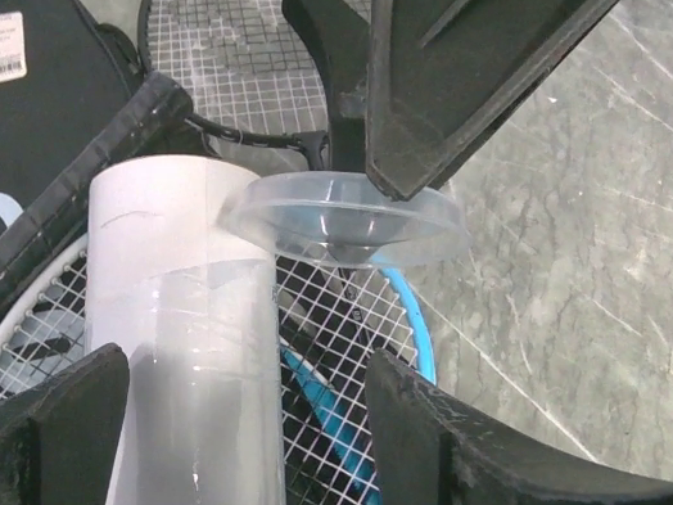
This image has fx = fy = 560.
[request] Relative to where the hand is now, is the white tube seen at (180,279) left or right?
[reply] Left
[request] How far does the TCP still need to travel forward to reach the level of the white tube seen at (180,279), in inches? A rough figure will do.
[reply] 1 inch
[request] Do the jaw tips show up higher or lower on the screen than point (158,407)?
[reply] Higher
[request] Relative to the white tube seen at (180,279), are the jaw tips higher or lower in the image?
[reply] Lower
